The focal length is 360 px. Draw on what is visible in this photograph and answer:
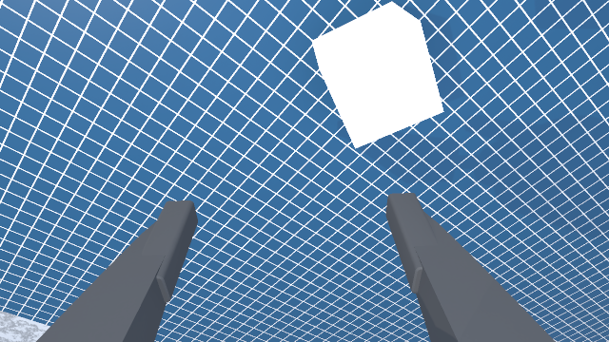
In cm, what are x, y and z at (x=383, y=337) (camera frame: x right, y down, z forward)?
(9.7, 20.5, 44.0)

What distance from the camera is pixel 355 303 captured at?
39.7 cm

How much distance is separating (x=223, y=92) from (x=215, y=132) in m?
0.03

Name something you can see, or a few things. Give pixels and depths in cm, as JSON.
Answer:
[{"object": "block", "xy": [379, 73], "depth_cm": 19.1}]

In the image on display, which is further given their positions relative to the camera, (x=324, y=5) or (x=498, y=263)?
(x=498, y=263)

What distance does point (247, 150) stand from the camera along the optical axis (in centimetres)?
27.7

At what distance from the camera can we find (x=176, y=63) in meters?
0.24

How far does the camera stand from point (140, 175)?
0.28 metres

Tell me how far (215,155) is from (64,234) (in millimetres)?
162

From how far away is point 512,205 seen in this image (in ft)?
1.07

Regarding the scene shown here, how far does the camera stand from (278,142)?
275 millimetres

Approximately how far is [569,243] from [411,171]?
0.20 m

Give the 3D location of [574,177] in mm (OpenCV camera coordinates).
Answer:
(234, 5, 311)

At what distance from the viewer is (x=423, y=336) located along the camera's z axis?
17.49 inches

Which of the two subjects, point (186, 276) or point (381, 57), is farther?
point (186, 276)

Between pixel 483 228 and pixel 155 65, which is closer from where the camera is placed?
pixel 155 65

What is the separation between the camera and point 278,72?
24.3 cm

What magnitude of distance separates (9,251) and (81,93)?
0.612 ft
